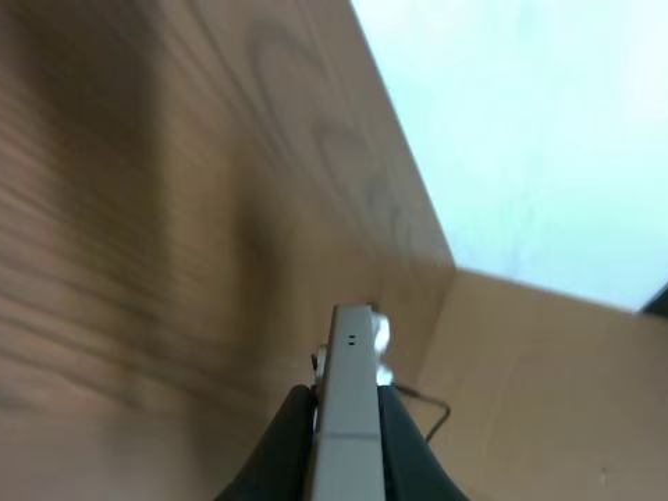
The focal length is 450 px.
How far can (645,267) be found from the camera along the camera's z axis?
0.653 meters

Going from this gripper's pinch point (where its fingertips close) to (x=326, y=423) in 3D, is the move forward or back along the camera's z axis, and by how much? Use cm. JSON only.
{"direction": "back", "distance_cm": 2.6}

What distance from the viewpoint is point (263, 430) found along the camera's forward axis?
0.434 meters

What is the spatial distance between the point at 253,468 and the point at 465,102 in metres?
0.453

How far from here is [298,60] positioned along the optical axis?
13.32 inches

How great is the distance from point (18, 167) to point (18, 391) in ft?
0.349

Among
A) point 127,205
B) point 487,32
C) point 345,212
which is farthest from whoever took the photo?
point 345,212

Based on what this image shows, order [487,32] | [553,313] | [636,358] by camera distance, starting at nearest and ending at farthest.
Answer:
[487,32] < [636,358] < [553,313]

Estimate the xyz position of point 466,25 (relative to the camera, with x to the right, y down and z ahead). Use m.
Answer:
(0.107, -0.180, 0.358)

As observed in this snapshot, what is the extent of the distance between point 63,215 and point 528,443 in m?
0.871

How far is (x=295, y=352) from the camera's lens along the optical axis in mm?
452

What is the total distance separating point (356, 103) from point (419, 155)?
7.31 inches

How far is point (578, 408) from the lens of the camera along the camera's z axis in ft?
2.682

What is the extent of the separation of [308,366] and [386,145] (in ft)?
0.859

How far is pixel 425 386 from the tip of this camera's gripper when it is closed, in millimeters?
901

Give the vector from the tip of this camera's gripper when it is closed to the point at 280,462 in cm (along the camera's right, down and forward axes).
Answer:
(-0.9, -0.4, -3.2)

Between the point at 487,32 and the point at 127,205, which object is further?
the point at 487,32

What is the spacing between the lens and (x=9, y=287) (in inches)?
7.91

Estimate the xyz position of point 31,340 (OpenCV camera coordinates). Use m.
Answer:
(-0.143, 0.042, 0.216)

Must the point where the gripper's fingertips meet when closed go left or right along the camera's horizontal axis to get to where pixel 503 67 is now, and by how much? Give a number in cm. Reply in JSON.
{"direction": "right", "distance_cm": 14.5}

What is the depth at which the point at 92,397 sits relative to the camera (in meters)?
0.254

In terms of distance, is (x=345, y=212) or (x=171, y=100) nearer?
(x=171, y=100)

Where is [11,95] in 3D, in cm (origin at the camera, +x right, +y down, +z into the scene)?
(-12.9, -6.2, 18.3)

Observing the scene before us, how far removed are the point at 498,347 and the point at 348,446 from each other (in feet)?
3.045

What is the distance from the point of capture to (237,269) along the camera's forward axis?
338 mm

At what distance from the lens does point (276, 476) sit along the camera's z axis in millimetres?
60

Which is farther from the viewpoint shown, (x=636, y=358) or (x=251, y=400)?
(x=636, y=358)
